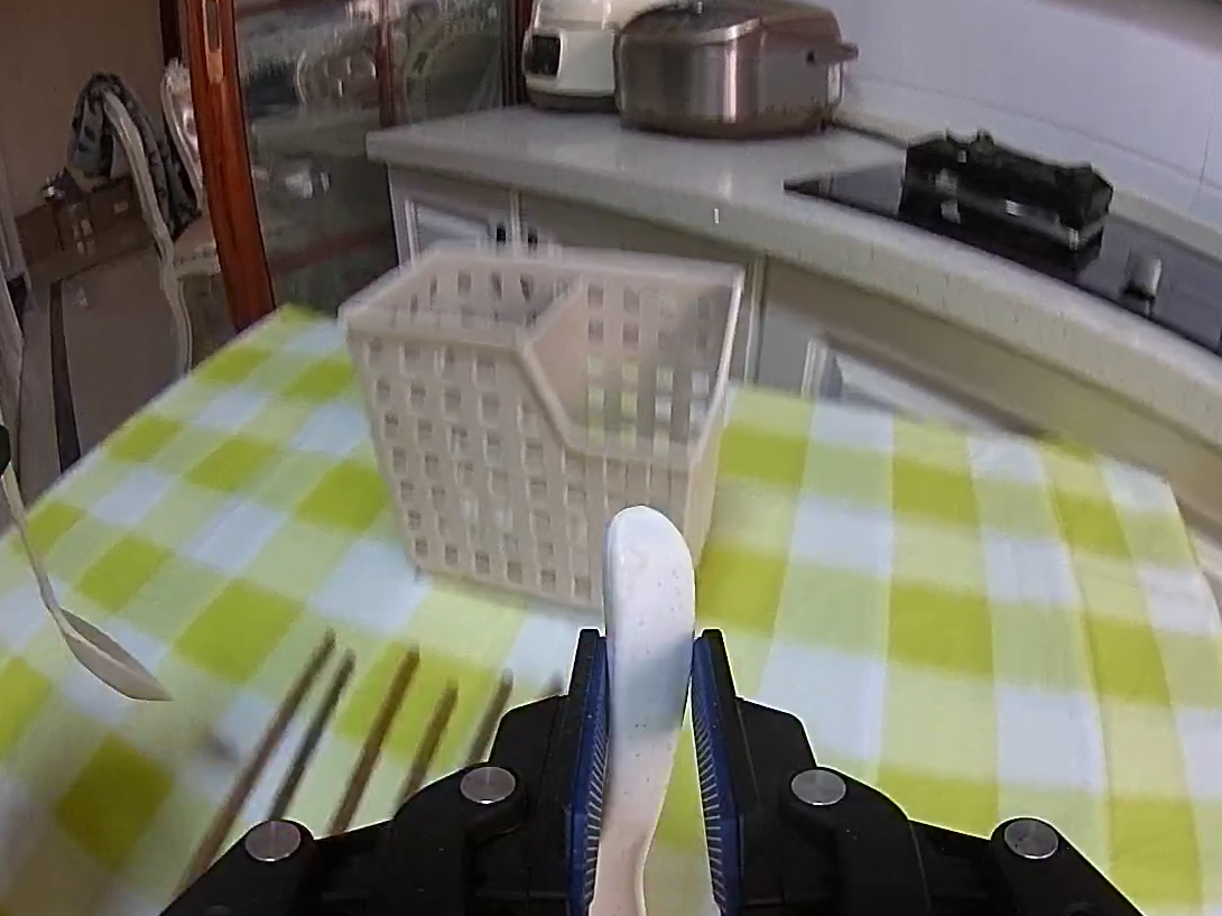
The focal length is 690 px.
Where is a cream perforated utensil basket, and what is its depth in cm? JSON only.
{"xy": [540, 395], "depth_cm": 24.5}
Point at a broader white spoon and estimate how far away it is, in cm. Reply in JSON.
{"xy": [653, 677], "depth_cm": 11.6}
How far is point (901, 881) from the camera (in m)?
0.061
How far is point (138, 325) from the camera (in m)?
2.462
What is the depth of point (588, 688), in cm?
10.2
